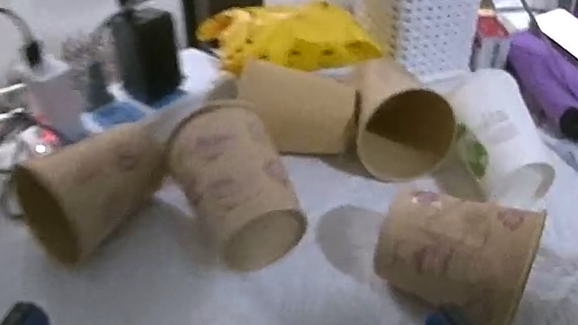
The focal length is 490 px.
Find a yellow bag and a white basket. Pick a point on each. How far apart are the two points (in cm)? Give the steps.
Yellow bag: pixel (308, 36), depth ≈ 38.7 cm
White basket: pixel (423, 15), depth ≈ 38.1 cm
Difference across the image ≈ 10.5 cm
Depth difference = 38.7 - 38.1 = 0.6 cm
Total distance = √(difference across the image² + depth difference²) = √(10.5² + 0.6²) = 10.5 cm
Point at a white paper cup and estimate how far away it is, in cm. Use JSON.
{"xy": [502, 147], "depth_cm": 28.1}
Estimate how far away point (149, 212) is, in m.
0.331
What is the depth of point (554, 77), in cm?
37.7
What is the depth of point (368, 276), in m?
0.278
